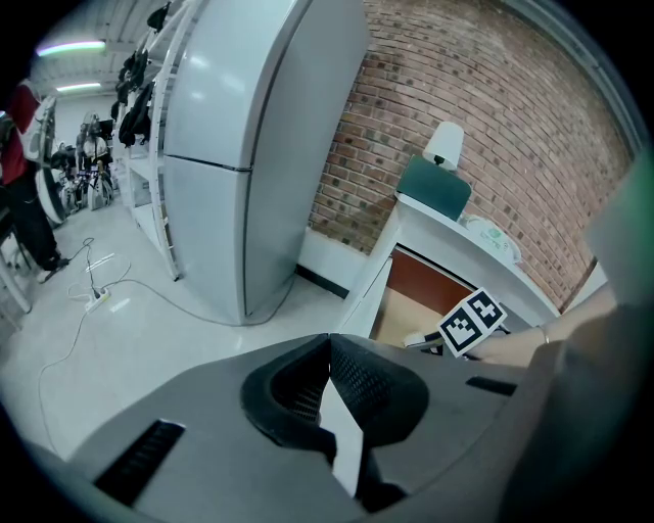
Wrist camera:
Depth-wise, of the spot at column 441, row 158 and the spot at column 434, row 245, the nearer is the spot at column 434, row 245.
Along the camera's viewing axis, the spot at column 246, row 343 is 69.1 cm out.
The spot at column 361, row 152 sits 74.2 cm from the camera.
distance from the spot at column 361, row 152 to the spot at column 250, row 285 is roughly 88.7 cm
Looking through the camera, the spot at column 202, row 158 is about 31.4 cm away.
